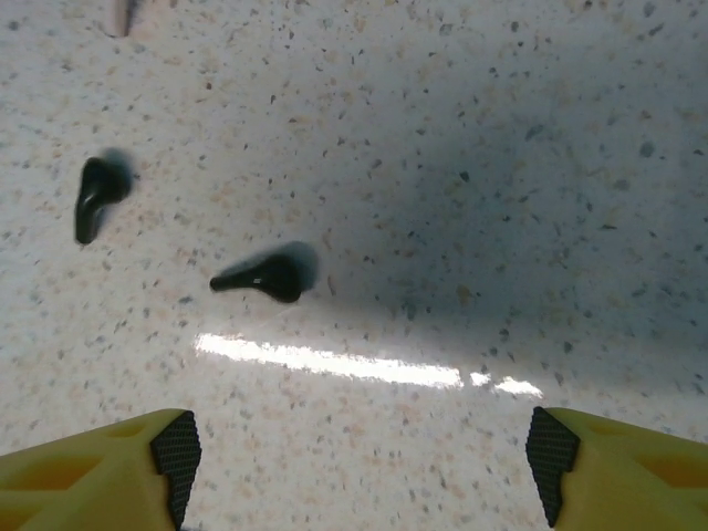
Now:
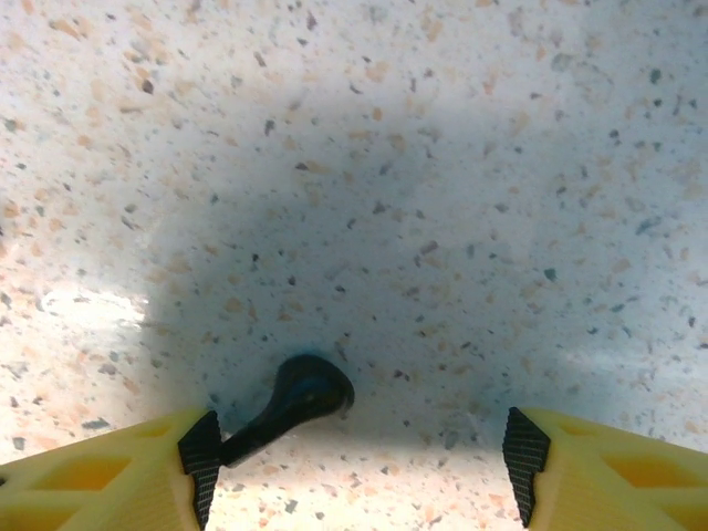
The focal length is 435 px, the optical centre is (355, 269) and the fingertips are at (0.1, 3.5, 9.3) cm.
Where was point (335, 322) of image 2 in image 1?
[321, 221]
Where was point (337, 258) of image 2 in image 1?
[318, 177]
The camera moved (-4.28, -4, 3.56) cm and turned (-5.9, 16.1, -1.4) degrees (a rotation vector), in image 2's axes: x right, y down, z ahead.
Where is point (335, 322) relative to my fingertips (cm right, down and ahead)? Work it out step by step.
Match in image 1: (321, 221)
Lens distortion: small
With the camera's turn undone = (321, 221) rotated by (5.9, -16.1, 1.4) degrees = (192, 168)
Parallax in y = 168 - 322 = -154 px
Pixels from centre = 168 - 269 = -101 px
Depth = (focal length * move down - pixels from centre * move ahead) / parallax = (435 * (-4) - (-101) * 3.56) / (-154) = (-1740 - (-359.56)) / (-154) = -1380.44 / (-154) = 9.0 cm
Right of the camera = (x - centre x) * depth / focal length = (335 - 355) * 9.0 / 435 = -0.4 cm
Down from the camera = (y - centre y) * depth / focal length = (322 - 269) * 9.0 / 435 = 1.1 cm
Offset = (right, down, depth) - fingertips = (-0.4, 1.1, 9.0) - (0.1, 3.5, 9.3) = (-0.5, -2.4, -0.3) cm
Between the fingers? no
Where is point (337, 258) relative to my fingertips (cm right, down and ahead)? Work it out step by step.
Match in image 1: (318, 177)
Lens distortion: small
With the camera's turn undone = (318, 177) rotated by (5.9, -16.1, 1.4) degrees = (188, 118)
Parallax in x = 188 - 337 = -149 px
Pixels from centre = 188 - 355 = -167 px
Depth = (focal length * move right - pixels from centre * move ahead) / parallax = (435 * (-4.28) - (-167) * 3.56) / (-149) = (-1861.8 - (-594.52)) / (-149) = -1267.28 / (-149) = 8.5 cm
Right of the camera = (x - centre x) * depth / focal length = (337 - 355) * 8.5 / 435 = -0.4 cm
Down from the camera = (y - centre y) * depth / focal length = (258 - 269) * 8.5 / 435 = -0.2 cm
Offset = (right, down, depth) - fingertips = (-0.4, -0.2, 8.5) - (0.1, 3.5, 9.3) = (-0.5, -3.7, -0.8) cm
Between the fingers? no
